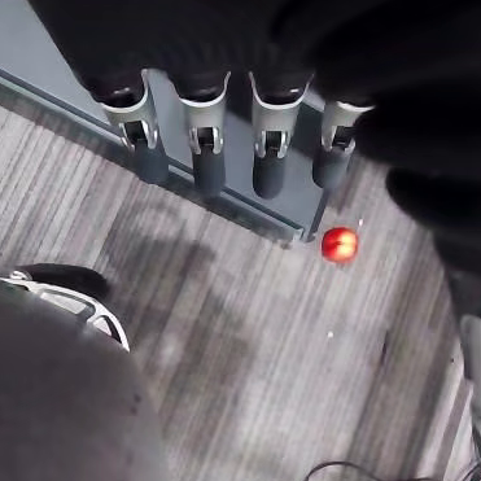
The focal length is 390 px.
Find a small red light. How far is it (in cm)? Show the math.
Position in the image: (341, 244)
Opposite edges: (322, 245), (358, 245)
Size in the image = 358 - 322 = 36 px
True size: about 6.1 cm
Depth = focal length * true size / size in the image = 390 * 6.1 / 36 = 66.1 cm
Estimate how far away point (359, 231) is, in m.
0.73
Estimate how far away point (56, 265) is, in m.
0.55
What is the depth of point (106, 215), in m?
0.58
